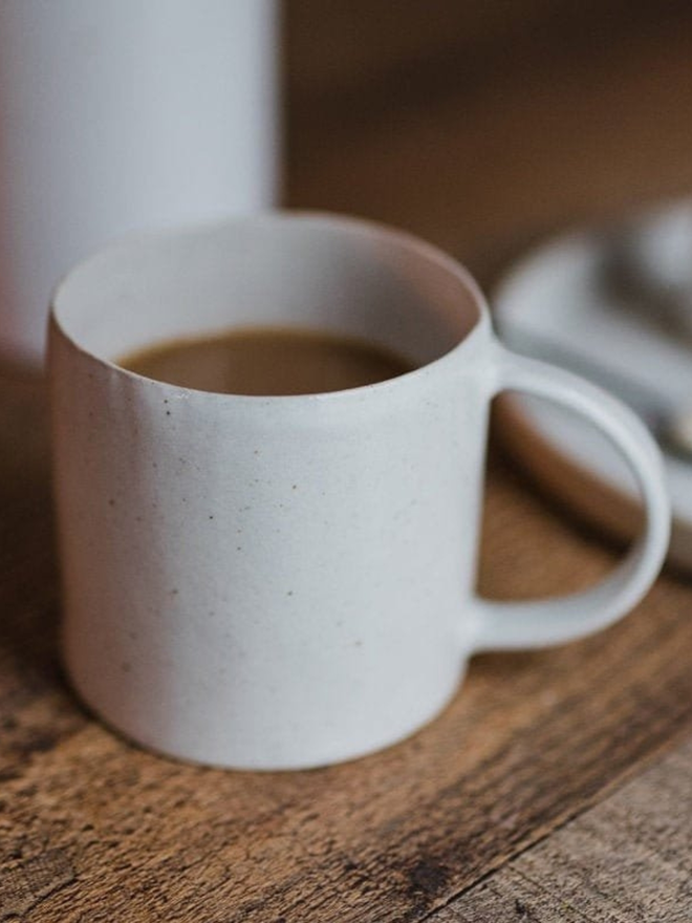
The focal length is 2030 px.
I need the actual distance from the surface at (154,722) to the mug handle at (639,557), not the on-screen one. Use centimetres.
Roughly 9.9 cm.

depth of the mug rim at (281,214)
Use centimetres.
Roughly 42.6 cm.

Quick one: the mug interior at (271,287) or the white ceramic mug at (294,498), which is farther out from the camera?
The mug interior.

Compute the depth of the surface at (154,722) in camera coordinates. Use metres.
Roughly 0.387 m.

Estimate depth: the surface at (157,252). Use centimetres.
Roughly 41.0 cm.

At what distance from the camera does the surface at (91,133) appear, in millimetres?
Roughly 484 mm.

